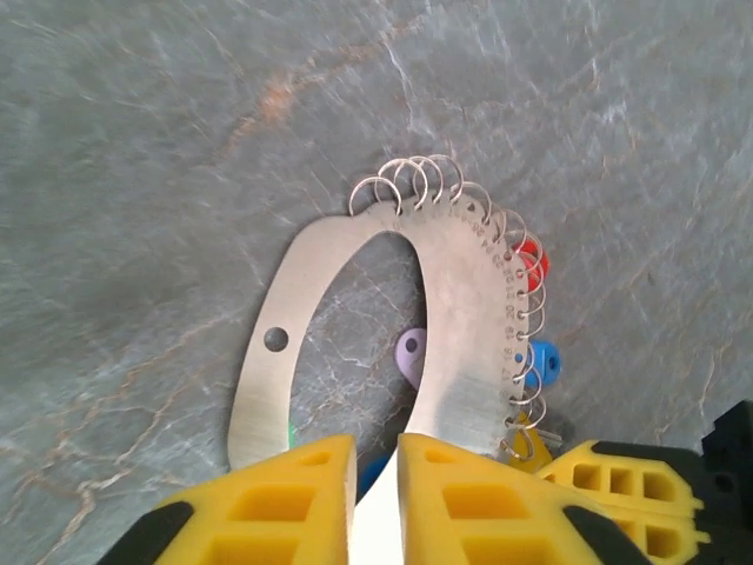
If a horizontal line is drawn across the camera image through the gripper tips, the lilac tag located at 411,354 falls above it.
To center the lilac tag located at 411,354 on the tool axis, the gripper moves 0.015 meters right and 0.044 meters down.
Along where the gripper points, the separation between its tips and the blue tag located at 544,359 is 0.121 meters.
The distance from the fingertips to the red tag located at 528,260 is 0.163 meters.
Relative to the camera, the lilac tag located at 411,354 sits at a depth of 0.202 meters.
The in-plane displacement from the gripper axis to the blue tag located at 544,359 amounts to 0.082 meters right and 0.061 meters down.
